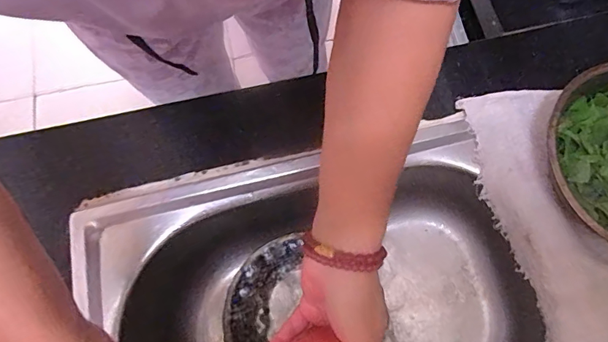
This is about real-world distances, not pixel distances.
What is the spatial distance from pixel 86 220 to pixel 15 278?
214 mm

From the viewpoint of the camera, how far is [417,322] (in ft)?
1.933

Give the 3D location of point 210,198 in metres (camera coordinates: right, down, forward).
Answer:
(-0.101, 0.031, 0.509)

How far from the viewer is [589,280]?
16.64 inches

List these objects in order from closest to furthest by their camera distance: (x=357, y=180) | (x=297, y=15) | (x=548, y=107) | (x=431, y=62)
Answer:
(x=431, y=62), (x=357, y=180), (x=548, y=107), (x=297, y=15)

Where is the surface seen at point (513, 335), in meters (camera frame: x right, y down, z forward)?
(0.275, 0.216, 0.525)

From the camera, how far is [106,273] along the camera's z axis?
1.628 feet

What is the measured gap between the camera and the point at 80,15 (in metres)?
0.290

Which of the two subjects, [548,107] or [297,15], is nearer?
[548,107]

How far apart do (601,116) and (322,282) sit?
384mm

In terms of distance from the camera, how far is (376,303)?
32.5 cm

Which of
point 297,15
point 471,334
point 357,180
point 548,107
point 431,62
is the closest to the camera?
point 431,62

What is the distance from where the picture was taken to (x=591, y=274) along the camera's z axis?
424mm

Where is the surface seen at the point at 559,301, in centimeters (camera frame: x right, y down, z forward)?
(28.0, 14.3, 42.9)

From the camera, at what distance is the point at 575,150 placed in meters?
0.443

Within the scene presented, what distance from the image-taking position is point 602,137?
0.444m

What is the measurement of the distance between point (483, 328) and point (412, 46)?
0.438 metres

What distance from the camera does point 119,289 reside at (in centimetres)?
49.3

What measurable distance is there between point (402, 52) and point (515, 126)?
282 mm

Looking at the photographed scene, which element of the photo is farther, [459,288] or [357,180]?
[459,288]

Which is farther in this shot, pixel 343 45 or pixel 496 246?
pixel 496 246

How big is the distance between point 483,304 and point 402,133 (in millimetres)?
377

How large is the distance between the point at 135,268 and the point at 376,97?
345 mm
